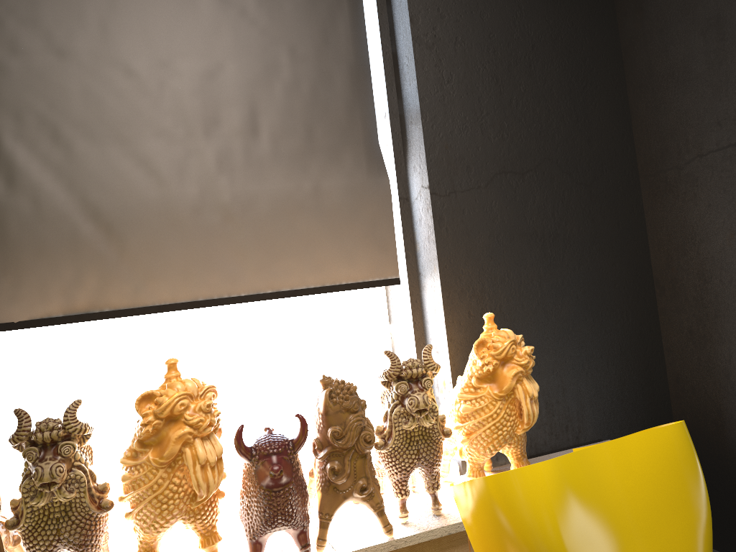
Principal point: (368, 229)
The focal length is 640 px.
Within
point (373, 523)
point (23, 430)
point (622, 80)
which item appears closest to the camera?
point (23, 430)

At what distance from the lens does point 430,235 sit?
2.66m

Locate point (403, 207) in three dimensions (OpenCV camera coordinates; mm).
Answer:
(158, -100, 2820)

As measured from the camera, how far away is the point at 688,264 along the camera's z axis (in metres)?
2.79

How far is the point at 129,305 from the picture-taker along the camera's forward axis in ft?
7.87

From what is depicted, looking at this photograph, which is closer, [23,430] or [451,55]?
[23,430]

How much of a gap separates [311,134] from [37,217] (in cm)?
110

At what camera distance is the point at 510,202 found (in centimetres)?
276

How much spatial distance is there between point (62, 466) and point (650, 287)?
2.52m

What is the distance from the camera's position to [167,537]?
2.18 meters

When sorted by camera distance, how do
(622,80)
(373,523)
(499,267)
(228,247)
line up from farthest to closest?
(622,80) > (499,267) > (228,247) > (373,523)

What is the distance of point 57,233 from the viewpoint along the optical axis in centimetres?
232

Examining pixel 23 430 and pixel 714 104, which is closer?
pixel 23 430

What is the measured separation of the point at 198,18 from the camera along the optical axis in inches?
102

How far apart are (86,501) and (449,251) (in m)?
1.57

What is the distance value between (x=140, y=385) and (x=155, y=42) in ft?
4.60

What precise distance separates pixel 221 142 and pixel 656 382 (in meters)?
2.22

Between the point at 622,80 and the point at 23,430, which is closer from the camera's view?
the point at 23,430

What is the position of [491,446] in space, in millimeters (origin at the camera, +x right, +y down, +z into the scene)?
(415, 725, 2127)

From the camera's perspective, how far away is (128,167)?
96.2 inches

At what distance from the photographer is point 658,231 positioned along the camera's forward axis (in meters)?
2.94

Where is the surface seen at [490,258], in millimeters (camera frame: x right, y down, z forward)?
(520, 121, 2698)

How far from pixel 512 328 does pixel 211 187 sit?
138 cm
